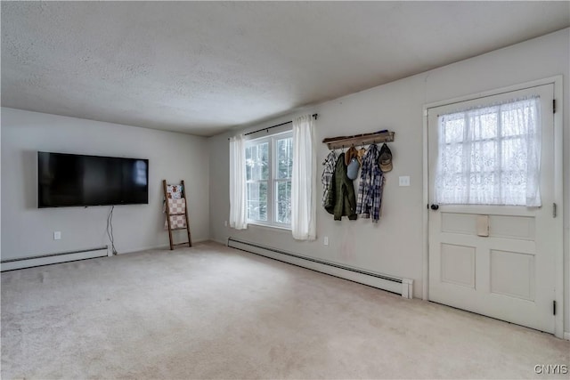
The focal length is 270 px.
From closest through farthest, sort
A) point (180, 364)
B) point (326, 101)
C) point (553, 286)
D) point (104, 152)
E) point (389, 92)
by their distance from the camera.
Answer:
point (180, 364) < point (553, 286) < point (389, 92) < point (326, 101) < point (104, 152)

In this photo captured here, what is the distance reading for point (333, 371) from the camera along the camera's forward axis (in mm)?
1715

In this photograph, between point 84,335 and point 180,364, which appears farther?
point 84,335

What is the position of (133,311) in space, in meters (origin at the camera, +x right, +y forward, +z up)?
(-1.43, 2.59, -1.14)

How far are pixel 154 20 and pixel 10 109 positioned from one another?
368cm

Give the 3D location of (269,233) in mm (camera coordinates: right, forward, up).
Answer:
(-263, 4637, -736)

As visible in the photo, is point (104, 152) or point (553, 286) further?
point (104, 152)

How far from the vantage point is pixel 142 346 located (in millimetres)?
2000

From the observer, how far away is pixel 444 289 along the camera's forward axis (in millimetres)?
2693

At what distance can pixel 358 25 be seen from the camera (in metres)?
2.01

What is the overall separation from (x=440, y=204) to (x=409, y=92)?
48.3 inches

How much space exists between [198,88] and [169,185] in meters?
2.88

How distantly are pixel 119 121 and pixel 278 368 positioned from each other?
4729 mm

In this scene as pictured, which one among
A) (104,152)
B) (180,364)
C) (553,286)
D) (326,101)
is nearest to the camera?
(180,364)

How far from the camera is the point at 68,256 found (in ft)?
14.5

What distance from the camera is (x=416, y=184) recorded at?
9.50 feet

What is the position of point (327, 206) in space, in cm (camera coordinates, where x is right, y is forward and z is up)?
(55, 357, -22)

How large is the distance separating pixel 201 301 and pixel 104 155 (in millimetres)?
3495

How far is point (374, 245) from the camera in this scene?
3232 mm

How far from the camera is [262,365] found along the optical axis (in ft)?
5.85

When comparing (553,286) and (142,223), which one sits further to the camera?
(142,223)

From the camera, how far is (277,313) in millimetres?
2518

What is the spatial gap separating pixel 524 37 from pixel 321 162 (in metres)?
2.29
